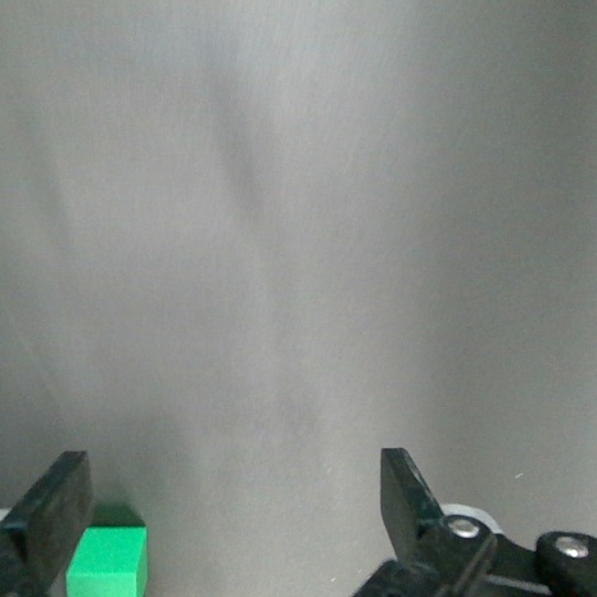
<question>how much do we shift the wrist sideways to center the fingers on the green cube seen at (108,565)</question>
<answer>left 2.7 inches</answer>
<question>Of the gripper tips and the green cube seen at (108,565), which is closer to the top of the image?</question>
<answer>the gripper tips</answer>
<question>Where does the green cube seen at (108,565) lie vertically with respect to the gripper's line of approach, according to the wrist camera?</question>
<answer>down 3.1 inches</answer>
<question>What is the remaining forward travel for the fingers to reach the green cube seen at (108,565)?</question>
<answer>2.9 inches</answer>
